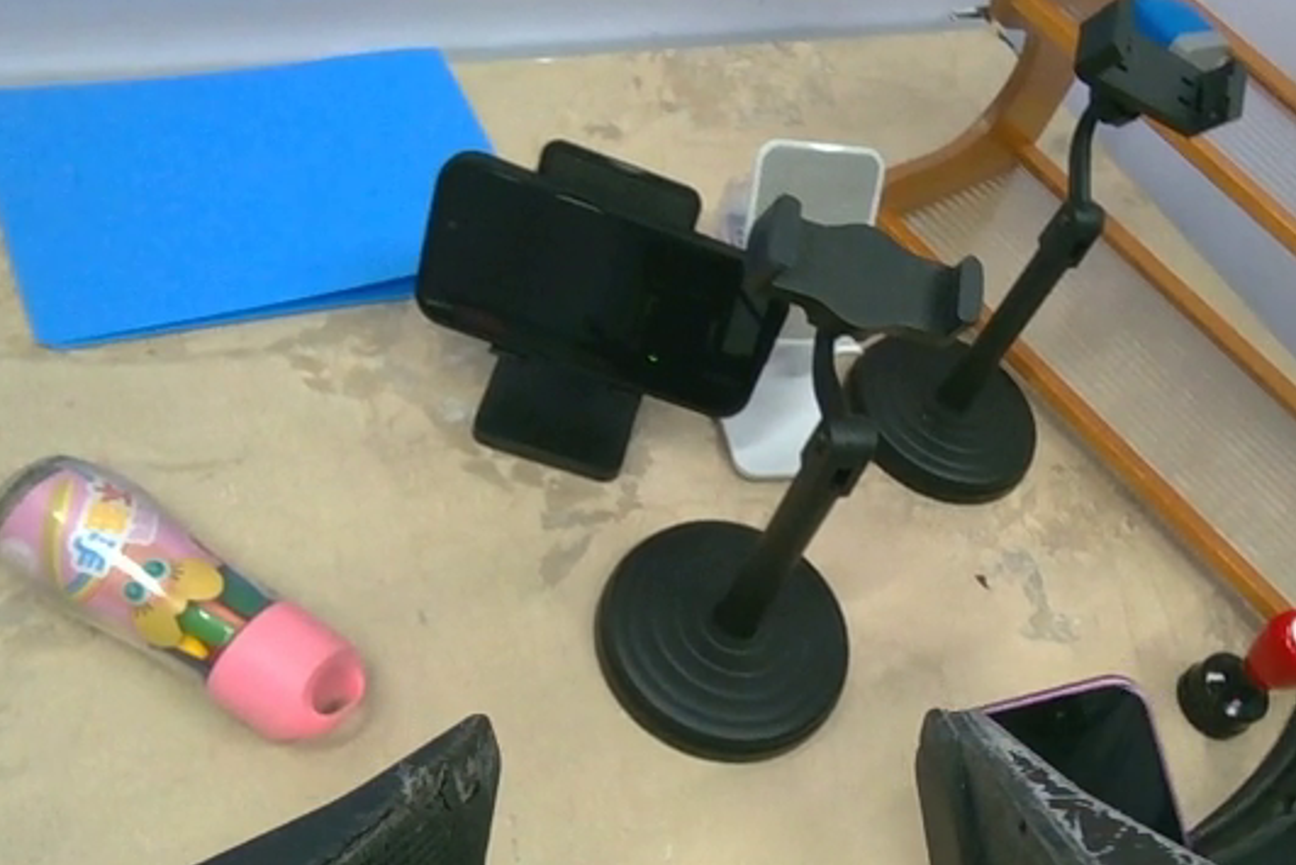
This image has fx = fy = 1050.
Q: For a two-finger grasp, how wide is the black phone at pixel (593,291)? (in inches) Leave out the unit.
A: 2.7
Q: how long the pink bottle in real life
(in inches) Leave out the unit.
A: 5.4
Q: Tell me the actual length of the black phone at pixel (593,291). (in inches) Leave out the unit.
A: 5.8
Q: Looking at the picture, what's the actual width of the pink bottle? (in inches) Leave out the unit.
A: 1.5
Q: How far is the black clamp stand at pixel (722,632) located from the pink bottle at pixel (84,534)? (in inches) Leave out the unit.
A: 9.2
